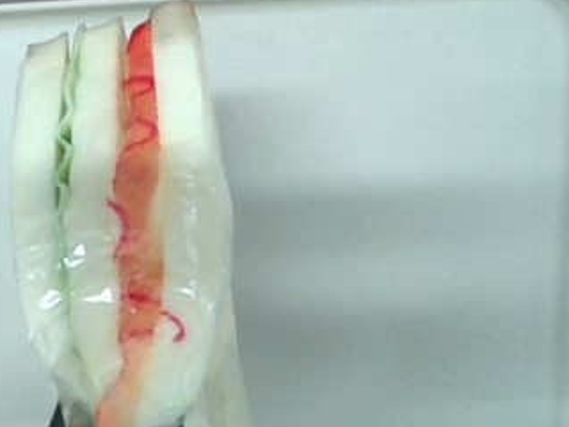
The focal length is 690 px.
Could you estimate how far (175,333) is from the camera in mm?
134

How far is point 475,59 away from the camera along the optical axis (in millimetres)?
322

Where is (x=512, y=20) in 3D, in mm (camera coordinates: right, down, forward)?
(100, -86, 322)

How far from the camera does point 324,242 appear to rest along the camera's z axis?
1.071 feet

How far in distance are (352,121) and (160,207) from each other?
0.614 ft

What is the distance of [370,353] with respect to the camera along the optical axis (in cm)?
34.1

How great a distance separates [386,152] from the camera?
0.323m

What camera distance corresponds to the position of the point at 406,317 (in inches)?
13.40

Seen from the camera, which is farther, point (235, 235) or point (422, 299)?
point (422, 299)

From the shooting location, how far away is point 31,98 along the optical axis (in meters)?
0.162

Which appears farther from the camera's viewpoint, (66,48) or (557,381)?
(557,381)

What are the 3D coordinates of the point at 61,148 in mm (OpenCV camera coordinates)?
(-51, -15, 153)

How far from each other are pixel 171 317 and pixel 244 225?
0.603ft

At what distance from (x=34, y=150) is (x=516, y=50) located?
9.51 inches

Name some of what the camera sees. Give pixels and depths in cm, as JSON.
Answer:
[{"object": "sandwich", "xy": [120, 242], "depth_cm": 14.2}, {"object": "cream tray", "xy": [441, 221], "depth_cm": 33.4}]

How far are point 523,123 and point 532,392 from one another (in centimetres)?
13.1

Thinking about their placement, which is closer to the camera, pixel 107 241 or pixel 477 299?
pixel 107 241

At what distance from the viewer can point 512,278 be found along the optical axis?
34.6cm
